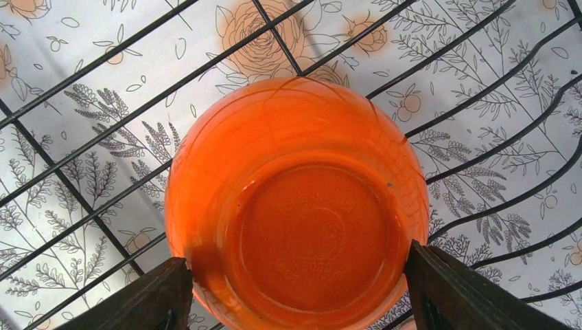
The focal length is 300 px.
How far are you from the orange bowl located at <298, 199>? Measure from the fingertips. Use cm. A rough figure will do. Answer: 3 centimeters from the fingertips.
